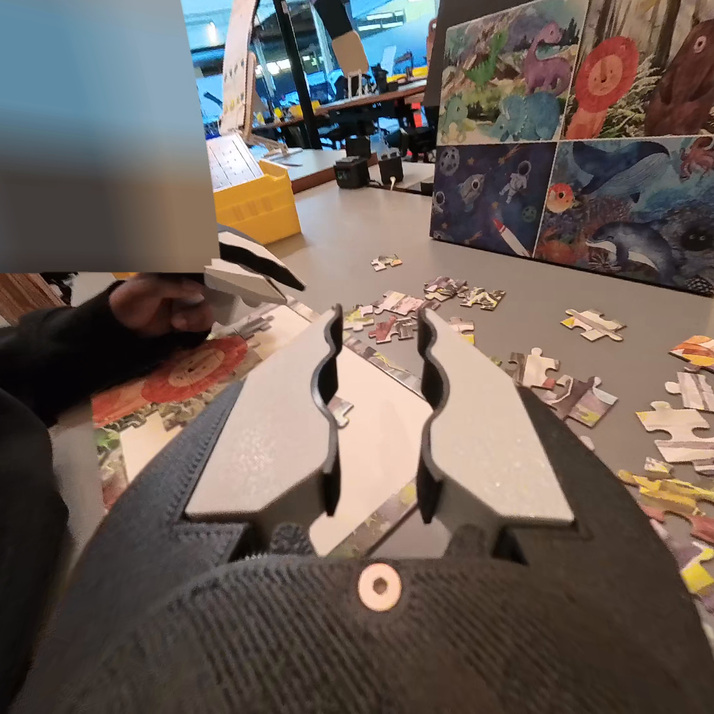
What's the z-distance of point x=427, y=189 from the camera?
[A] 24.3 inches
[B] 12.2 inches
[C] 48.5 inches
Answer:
[A] 24.3 inches
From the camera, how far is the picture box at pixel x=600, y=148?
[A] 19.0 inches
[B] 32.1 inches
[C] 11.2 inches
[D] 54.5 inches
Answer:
[C] 11.2 inches
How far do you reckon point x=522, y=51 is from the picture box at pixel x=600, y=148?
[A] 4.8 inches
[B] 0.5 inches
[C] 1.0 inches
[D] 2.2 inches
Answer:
[A] 4.8 inches
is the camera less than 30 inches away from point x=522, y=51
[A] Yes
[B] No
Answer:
[A] Yes
